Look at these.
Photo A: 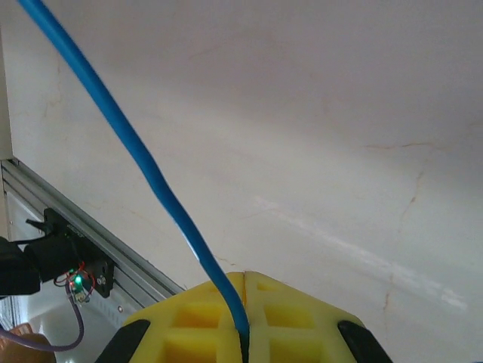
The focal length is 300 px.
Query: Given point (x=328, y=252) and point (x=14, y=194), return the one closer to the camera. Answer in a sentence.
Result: Comparing how far point (x=328, y=252) and point (x=14, y=194) are from the camera, the nearer is point (x=328, y=252).
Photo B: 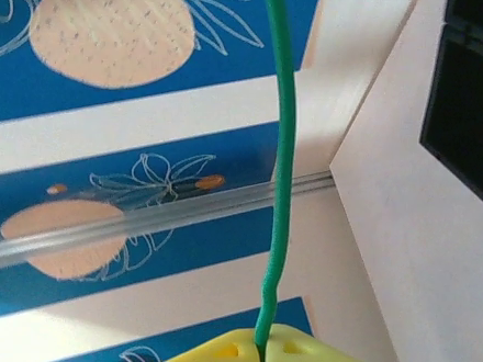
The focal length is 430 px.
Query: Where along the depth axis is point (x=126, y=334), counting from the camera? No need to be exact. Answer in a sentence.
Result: Along the camera's viewing axis, point (x=126, y=334) is 841 mm out.
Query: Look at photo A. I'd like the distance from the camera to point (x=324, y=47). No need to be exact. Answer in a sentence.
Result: In camera coordinates, point (x=324, y=47) has a depth of 199 mm.
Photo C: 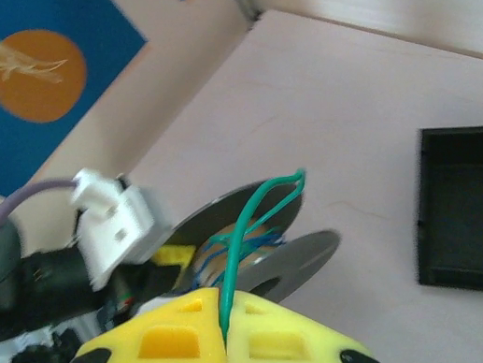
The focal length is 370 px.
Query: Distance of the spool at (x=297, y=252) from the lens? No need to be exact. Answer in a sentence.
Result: The spool at (x=297, y=252) is at a depth of 334 mm.
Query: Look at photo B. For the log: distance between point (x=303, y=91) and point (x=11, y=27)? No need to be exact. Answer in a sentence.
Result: Taking depth into account, point (x=303, y=91) and point (x=11, y=27) are 391 mm apart.
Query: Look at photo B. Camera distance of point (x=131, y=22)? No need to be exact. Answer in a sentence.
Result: Point (x=131, y=22) appears at a camera distance of 457 mm.
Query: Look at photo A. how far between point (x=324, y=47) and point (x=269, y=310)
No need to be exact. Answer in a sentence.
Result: A string stretched from point (x=324, y=47) to point (x=269, y=310) would measure 183 mm.
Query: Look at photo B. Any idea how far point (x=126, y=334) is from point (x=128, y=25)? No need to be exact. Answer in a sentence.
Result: Measured point to point, point (x=126, y=334) and point (x=128, y=25) are 608 mm apart.
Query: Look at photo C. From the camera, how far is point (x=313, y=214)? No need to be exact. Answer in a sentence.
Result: Point (x=313, y=214) has a depth from the camera of 556 mm.
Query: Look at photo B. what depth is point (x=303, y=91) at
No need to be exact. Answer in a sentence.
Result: The scene depth at point (x=303, y=91) is 656 mm.
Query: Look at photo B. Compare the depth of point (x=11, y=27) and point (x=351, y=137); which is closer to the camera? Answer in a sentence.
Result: Looking at point (x=11, y=27) and point (x=351, y=137), what sits nearer the lens is point (x=11, y=27).
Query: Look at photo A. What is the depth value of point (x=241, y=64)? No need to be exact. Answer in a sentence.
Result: Measured from the camera, point (x=241, y=64) is 239 mm away.
